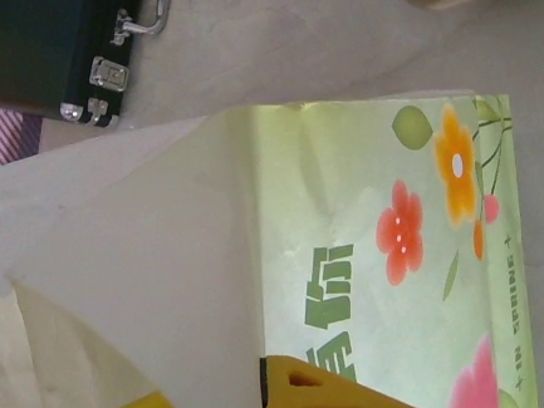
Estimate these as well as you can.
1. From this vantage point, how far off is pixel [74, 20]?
46.6 cm
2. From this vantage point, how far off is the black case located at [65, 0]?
47.7 cm
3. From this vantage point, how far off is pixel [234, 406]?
7.0 cm
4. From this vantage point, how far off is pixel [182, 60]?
47.5 cm
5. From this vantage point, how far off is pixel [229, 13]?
44.6 cm
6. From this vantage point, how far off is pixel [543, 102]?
30.6 cm
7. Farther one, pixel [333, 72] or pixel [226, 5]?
pixel [226, 5]
